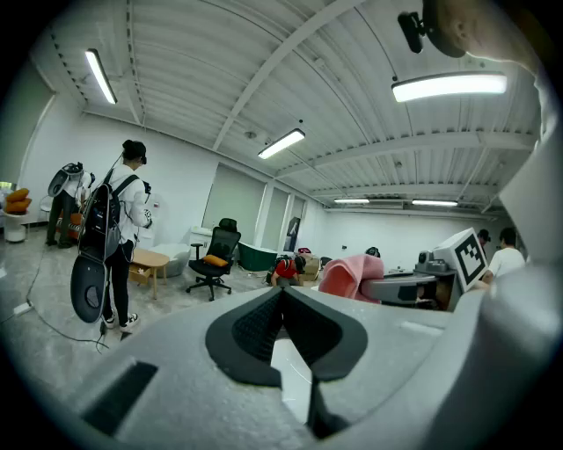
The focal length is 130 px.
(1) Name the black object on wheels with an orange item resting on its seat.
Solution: It is an office chair.
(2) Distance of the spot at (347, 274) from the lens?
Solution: 0.15 m.
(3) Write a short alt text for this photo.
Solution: Fisheye view past a gripper of a white-walled room with people, furniture and bright ceiling lights.
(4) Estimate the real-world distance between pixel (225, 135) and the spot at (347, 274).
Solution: 3.24 m.
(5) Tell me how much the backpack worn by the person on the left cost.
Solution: Can't tell from the photo.
